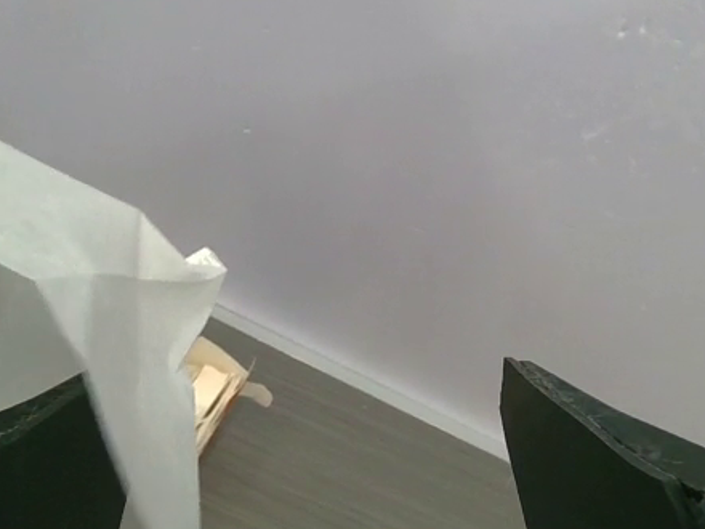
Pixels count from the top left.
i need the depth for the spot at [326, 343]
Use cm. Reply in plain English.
Estimated at 75.9 cm.

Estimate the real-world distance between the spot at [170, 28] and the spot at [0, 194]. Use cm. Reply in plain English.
~53.3 cm

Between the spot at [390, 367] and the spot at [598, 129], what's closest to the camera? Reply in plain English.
The spot at [598, 129] is in front.

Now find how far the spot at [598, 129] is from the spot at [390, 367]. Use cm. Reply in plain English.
approx 36.0 cm

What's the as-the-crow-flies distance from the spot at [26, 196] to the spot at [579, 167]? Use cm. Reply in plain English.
They're about 51.7 cm apart.

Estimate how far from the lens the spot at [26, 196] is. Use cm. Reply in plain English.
10.9 cm or so.

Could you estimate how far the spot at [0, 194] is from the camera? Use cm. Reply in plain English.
It's roughly 10.4 cm from the lens.

